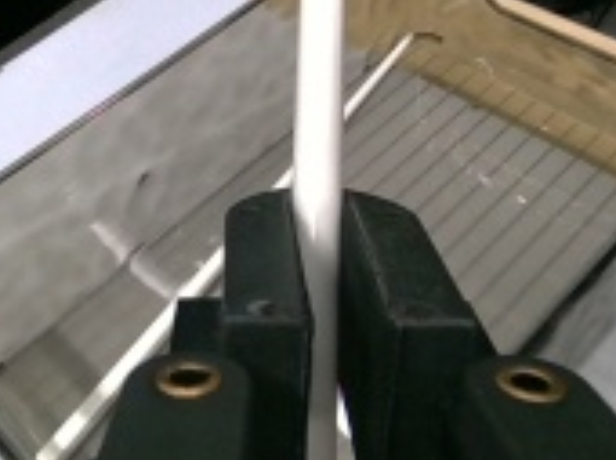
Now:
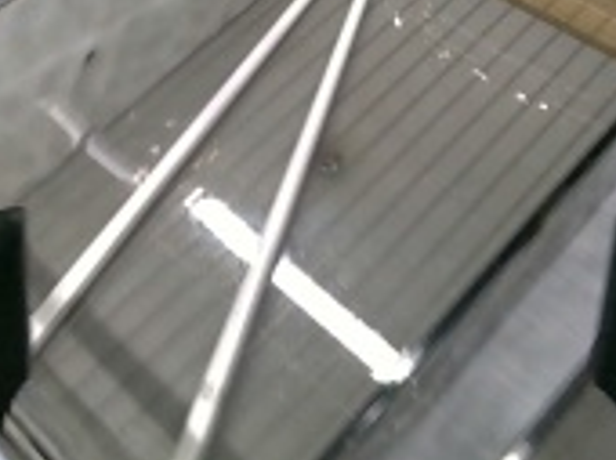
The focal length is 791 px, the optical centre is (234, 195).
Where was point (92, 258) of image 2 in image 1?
[140, 362]
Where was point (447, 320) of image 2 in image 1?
hidden
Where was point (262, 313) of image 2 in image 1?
hidden
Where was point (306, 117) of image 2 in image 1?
hidden
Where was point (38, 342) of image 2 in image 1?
[87, 440]
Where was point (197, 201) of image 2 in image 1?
hidden
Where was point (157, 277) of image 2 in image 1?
hidden
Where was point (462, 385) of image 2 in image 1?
out of view
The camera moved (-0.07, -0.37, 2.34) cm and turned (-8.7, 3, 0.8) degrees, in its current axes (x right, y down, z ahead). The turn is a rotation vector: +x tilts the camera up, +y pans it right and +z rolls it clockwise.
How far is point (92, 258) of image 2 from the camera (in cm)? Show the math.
Same point in image 1: (140, 362)
Lens distortion: small
Corrected for the turn = (140, 362) rotated by (8.7, -3, -0.8) degrees = (101, 242)
Shift in y = 242 - 258 = -16 px
Pixels from centre = 242 - 195 = 47 px
Depth = (focal length * move down - pixels from centre * move ahead) / shift = (791 * (-0.37) - 47 * 2.34) / (-16) = (-292.67 - 109.98) / (-16) = -402.65 / (-16) = 25.2 cm
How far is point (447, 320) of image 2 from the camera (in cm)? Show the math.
Same point in image 1: hidden, so can't triangulate
Depth ~ 15.9 cm
